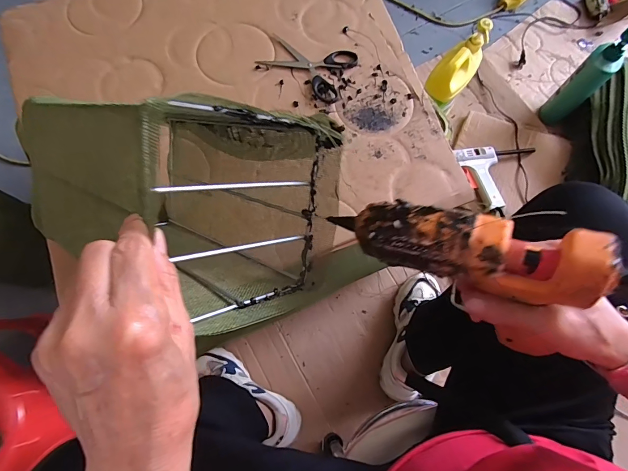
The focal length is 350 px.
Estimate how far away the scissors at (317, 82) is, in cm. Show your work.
Edge pixels: (257, 60), (335, 102)
Real span across the view ≈ 13.6 cm
Span in the image = sqrt((335 - 257)^2 + (102 - 60)^2) = 89 px
Depth = focal length * real span / span in the image = 350 * 13.6 / 89 = 53.5 cm
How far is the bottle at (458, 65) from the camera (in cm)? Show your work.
Edge pixels: (492, 20), (431, 99)
Real span across the view ≈ 21.0 cm
Span in the image = sqrt((492 - 431)^2 + (99 - 20)^2) = 100 px
Depth = focal length * real span / span in the image = 350 * 21.0 / 100 = 73.5 cm
